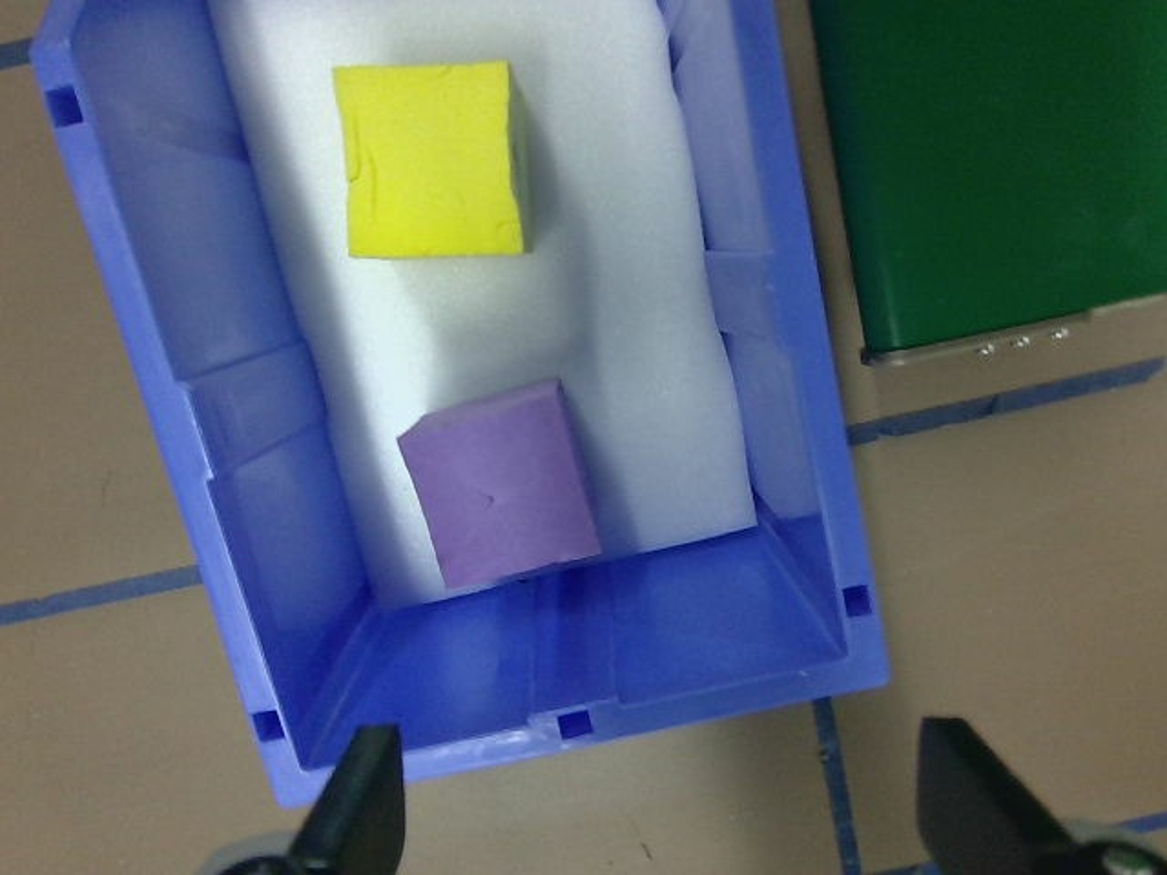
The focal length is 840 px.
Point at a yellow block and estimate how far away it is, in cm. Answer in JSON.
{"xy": [431, 144], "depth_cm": 27.7}
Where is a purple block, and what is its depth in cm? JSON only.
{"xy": [493, 463], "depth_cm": 29.7}
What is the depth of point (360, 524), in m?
0.361
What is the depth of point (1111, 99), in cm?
29.8
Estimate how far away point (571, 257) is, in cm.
34.3
